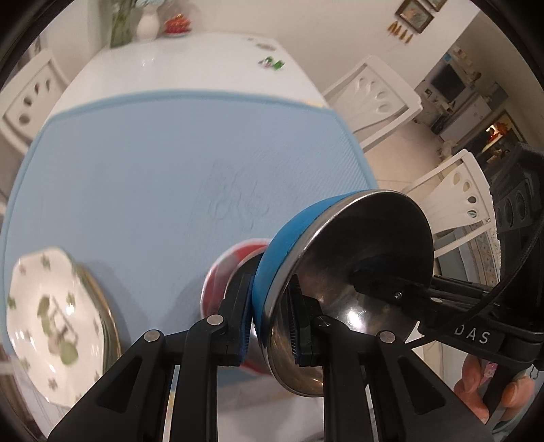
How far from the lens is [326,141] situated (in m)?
0.393

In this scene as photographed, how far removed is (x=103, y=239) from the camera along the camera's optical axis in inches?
7.95

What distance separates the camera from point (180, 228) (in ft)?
0.794

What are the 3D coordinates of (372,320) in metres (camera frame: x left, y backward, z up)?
(-0.080, -0.139, -0.073)

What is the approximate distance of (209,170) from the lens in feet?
0.935

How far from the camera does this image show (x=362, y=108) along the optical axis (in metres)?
0.653

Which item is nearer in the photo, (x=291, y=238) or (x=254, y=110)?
(x=291, y=238)

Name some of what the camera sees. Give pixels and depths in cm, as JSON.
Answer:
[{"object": "big light blue mat", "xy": [169, 169], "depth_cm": 26.7}, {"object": "white bench", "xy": [190, 57], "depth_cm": 42.9}]

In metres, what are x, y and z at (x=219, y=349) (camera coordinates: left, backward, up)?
(0.018, -0.065, -0.044)

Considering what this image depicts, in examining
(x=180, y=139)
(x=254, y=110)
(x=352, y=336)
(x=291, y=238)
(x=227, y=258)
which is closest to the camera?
(x=352, y=336)

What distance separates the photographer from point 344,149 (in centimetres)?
40.2

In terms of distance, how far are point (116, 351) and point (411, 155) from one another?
3.088 metres

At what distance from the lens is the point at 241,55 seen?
1.646 feet

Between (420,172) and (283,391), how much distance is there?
9.234ft

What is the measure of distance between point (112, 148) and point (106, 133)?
4.8 centimetres

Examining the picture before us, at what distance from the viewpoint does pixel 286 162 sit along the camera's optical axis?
0.336 m

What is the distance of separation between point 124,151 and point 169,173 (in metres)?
0.096

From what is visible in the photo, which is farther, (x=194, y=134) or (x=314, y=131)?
(x=314, y=131)
